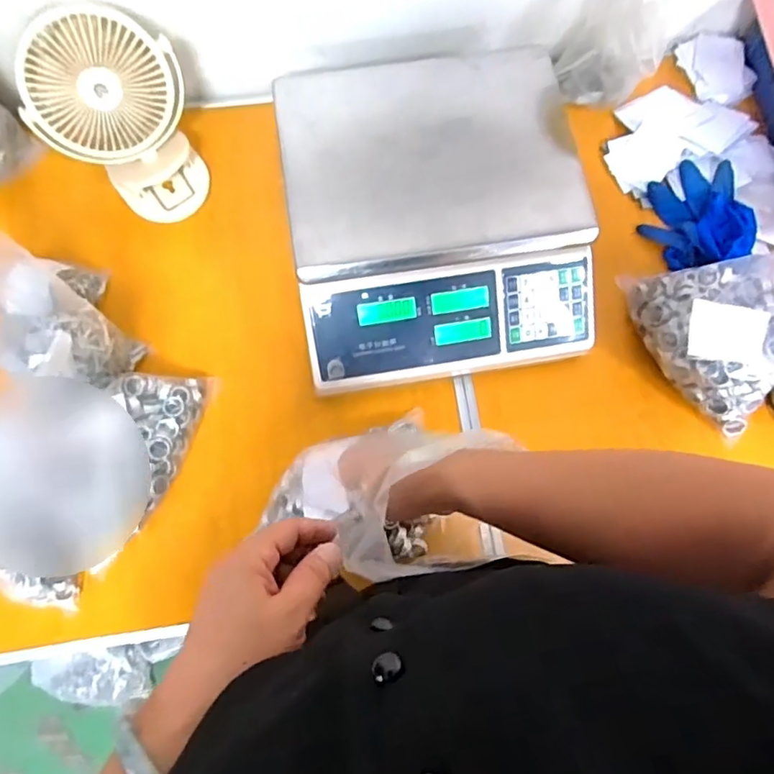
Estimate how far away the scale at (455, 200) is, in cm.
57.8
